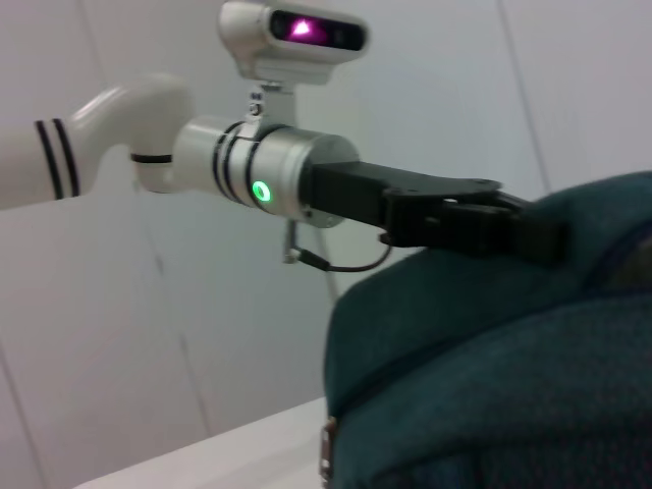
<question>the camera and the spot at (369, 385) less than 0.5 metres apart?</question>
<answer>Yes</answer>
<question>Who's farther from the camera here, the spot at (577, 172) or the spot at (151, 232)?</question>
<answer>The spot at (151, 232)</answer>
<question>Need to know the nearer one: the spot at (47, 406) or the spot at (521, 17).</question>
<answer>The spot at (521, 17)</answer>
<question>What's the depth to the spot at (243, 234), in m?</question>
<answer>1.40 metres</answer>
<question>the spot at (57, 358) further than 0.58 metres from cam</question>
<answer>Yes</answer>
